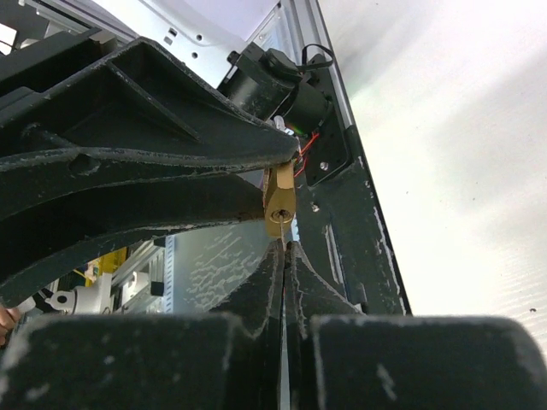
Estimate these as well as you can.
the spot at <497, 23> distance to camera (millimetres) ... 335
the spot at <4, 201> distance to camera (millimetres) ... 114
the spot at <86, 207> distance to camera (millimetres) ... 157
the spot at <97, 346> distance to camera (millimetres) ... 33
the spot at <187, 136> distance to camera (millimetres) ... 147
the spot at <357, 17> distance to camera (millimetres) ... 498
